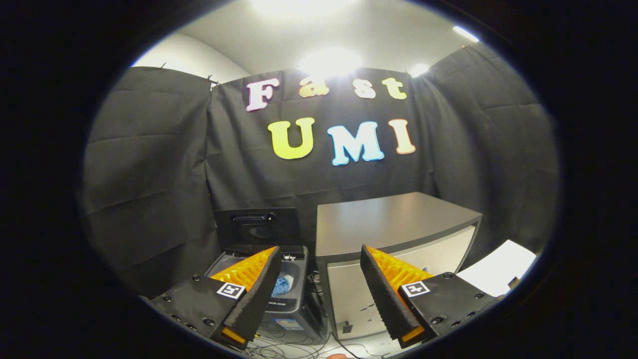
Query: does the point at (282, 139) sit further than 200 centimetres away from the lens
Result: no
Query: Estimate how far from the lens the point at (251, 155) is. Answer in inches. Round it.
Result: 40
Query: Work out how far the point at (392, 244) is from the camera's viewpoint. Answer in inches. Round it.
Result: 10
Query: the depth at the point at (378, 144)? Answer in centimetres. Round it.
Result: 107
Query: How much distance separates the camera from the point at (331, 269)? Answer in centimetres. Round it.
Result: 24
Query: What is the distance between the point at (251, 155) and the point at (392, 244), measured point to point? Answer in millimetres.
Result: 1029
